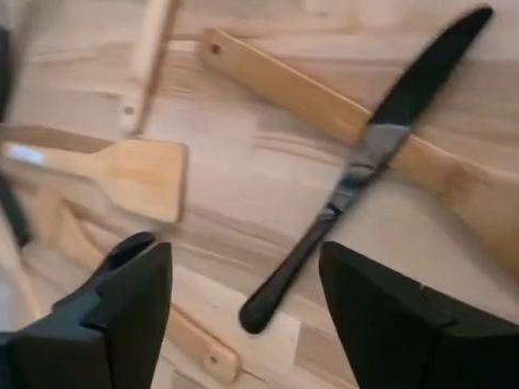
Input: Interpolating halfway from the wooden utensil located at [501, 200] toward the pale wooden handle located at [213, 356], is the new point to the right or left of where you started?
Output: left
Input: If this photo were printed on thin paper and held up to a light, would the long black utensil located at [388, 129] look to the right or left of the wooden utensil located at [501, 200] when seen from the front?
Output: left
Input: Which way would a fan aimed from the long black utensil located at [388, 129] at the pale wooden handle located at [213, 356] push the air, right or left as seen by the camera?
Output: left
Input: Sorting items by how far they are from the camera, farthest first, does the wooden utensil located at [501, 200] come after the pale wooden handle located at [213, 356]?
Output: yes
